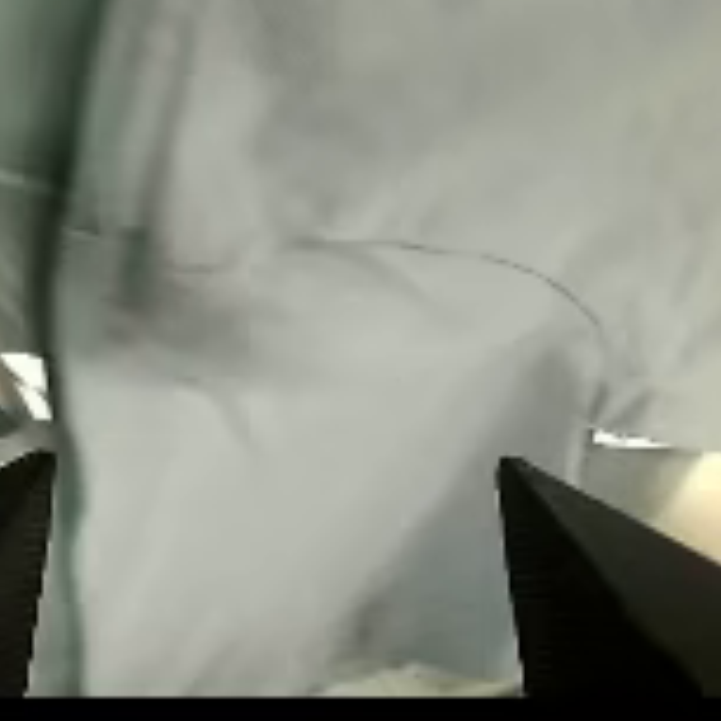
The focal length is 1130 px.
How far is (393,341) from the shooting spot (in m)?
0.23

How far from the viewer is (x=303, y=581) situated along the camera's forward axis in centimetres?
27.6

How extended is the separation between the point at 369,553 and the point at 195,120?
0.528ft

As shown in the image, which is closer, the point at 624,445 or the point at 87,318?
the point at 87,318

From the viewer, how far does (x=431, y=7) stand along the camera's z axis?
174mm

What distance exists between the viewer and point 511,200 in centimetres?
22.6

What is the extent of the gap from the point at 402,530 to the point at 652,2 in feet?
0.47

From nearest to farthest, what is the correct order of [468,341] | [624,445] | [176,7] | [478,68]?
[176,7]
[478,68]
[468,341]
[624,445]

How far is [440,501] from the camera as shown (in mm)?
302

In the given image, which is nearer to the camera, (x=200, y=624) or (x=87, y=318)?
(x=87, y=318)

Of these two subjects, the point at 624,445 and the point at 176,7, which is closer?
the point at 176,7

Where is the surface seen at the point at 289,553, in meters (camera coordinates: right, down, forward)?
(-0.016, 0.044, 0.261)

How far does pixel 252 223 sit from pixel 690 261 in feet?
0.59

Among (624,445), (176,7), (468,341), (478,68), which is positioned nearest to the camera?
(176,7)

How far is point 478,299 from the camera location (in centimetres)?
24.3

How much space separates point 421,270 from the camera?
0.22 meters

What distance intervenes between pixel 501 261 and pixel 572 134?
0.03 meters

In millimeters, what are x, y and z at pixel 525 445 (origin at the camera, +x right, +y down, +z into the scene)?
(46, 24, 321)

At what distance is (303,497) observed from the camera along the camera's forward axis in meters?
0.24

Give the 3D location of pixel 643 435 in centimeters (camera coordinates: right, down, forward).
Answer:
(9.6, 2.6, 39.5)

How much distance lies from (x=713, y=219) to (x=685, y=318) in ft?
0.15

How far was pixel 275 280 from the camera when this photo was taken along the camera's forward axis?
19.2 centimetres

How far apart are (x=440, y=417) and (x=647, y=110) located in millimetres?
82
